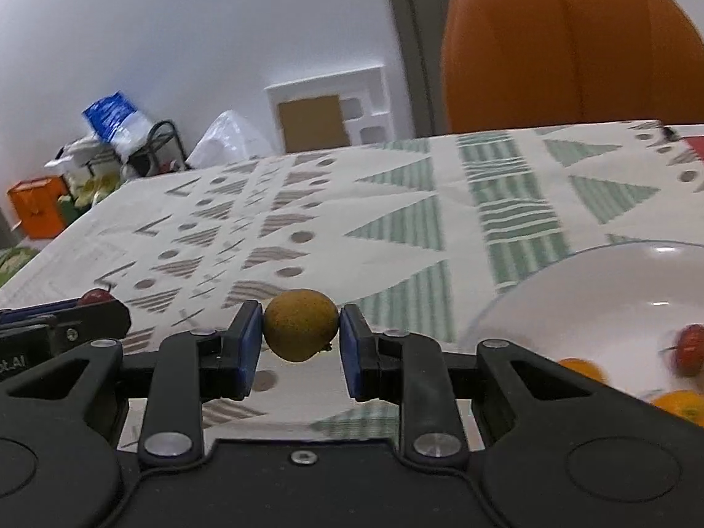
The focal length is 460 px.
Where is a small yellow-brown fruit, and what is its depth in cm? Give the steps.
Pixel: (299, 319)
Edges: (300, 289), (300, 361)
Apparent size = 361 - 289 = 72 px
Physical size ≈ 2.1 cm
Distance from the camera = focal length * physical size / apparent size = 460 * 2.1 / 72 = 13.4 cm
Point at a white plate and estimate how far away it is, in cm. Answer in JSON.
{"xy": [610, 305], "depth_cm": 19.4}
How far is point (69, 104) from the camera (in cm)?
202.3
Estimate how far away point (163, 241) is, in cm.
42.3
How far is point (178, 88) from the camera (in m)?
1.855
